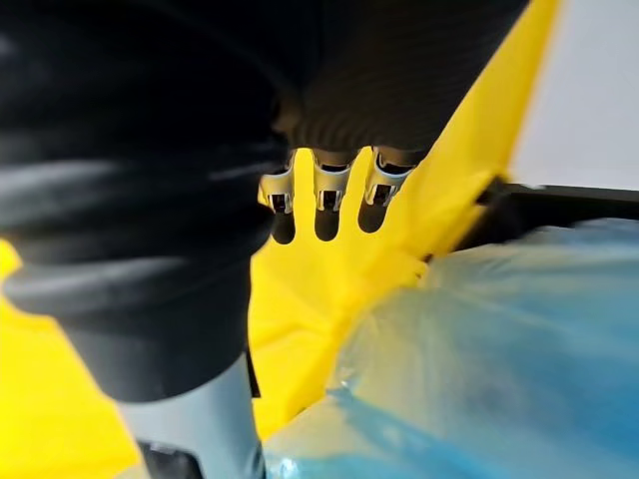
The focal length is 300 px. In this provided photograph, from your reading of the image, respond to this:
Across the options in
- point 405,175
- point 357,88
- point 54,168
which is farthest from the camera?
point 405,175

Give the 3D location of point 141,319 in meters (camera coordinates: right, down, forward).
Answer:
(-0.029, 0.012, 0.053)

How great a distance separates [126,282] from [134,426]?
0.03m

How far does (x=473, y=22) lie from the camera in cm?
5.1

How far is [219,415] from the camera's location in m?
0.07

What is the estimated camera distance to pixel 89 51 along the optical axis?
0.117ft

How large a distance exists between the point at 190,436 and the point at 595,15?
0.51 metres

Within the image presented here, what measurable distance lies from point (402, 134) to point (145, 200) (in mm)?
63

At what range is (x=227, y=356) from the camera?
0.213 ft

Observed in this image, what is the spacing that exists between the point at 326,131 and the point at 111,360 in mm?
67

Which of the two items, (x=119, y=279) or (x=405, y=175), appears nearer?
(x=119, y=279)

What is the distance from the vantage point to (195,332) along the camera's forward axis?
58 millimetres

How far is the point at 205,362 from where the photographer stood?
6.1 cm

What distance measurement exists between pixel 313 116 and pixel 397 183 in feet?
0.24

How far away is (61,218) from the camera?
0.04 metres

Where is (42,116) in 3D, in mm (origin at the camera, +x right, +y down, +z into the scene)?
(-33, -17, 37)

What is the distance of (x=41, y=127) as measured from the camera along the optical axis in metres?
0.04

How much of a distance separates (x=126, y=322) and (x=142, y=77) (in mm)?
39

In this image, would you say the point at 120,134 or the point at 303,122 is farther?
the point at 303,122

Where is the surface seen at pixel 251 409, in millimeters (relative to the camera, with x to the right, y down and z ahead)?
(-15, 42, 79)

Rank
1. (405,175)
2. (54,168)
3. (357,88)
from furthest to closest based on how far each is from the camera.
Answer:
(405,175), (357,88), (54,168)

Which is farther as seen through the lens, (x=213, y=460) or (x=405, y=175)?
(x=405, y=175)

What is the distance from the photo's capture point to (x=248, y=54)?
0.04 m
